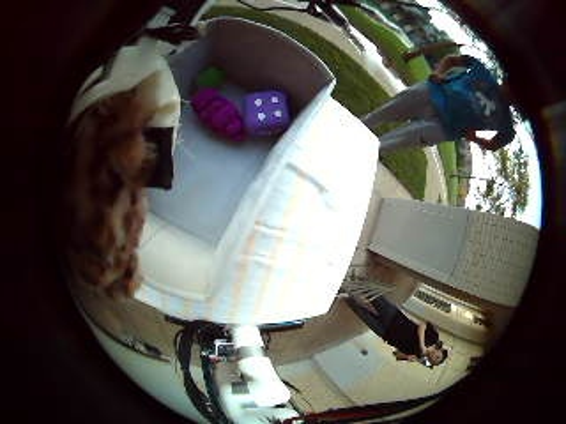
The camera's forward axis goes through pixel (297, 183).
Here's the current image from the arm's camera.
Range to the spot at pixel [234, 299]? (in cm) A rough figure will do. 26 cm, roughly.
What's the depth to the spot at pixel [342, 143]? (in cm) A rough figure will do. Depth: 36 cm.
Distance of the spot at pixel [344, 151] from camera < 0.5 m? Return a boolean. True
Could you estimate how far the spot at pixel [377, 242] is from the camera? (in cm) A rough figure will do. The spot at pixel [377, 242] sits about 156 cm away.
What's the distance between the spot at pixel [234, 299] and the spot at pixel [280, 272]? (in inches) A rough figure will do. Roughly 6 in in a straight line.
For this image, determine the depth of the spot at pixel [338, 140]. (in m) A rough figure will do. Roughly 0.35 m from the viewpoint.
